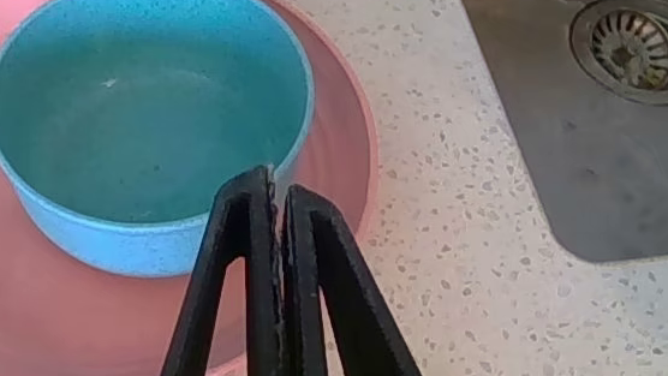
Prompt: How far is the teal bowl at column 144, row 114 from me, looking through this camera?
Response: 30.2 centimetres

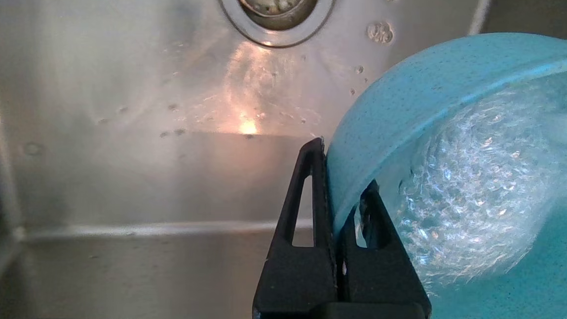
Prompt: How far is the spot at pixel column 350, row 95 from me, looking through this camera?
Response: 37.1 centimetres

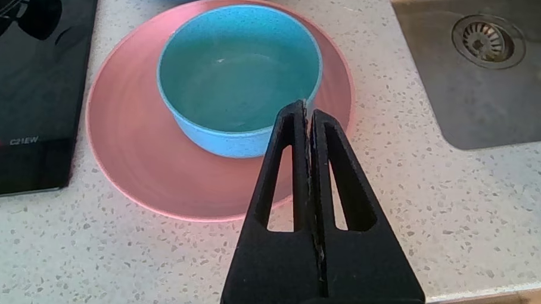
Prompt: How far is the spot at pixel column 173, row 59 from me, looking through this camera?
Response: 26.8 centimetres

